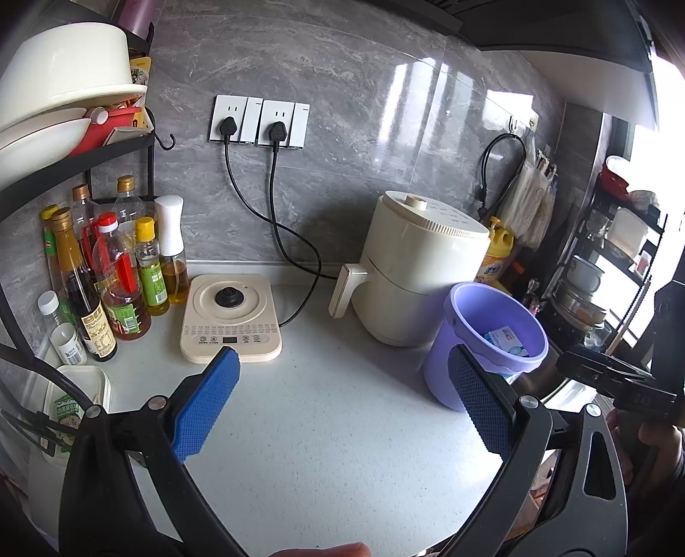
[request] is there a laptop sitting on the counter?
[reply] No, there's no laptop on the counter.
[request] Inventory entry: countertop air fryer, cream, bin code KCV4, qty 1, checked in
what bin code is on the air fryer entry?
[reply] The bin code is KCV4.
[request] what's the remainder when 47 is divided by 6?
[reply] 5
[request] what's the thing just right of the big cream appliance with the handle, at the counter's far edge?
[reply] a purple bucket
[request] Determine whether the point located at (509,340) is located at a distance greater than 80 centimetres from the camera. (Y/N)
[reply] N
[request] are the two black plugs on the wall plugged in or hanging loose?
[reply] Both are plugged into the wall sockets.
